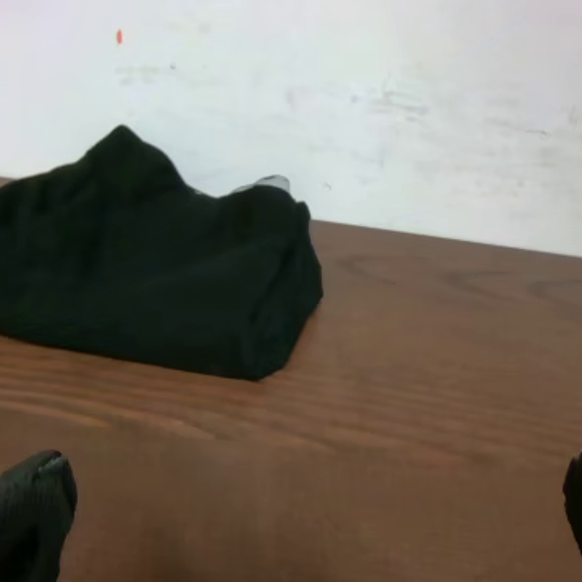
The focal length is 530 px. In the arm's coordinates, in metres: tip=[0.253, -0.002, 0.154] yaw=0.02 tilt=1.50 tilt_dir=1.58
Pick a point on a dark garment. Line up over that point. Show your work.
Dark garment: pixel (104, 264)
Spot straight below the gripper: below the image
Error right in the image ~ -0.151 m
Error up in the image ~ 0.302 m
Image right, in the arm's axes = (cos(yaw), sin(yaw)) = (cos(0.02), sin(0.02)) = (1.000, 0.020)
Image up, in the arm's axes = (-sin(yaw), cos(yaw)) = (-0.020, 1.000)
Move = error right * image right + error up * image up = -0.151 * (1.000, 0.020) + 0.302 * (-0.020, 1.000) = (-0.157, 0.299) m
New position = tip + move = (0.253, -0.002) + (-0.157, 0.299) = (0.096, 0.297) m
Length of the move = sqrt((-0.157)**2 + 0.299**2) = 0.338 m
Already lined up (within 0.02 m)? 0.338 >= 0.02, so no
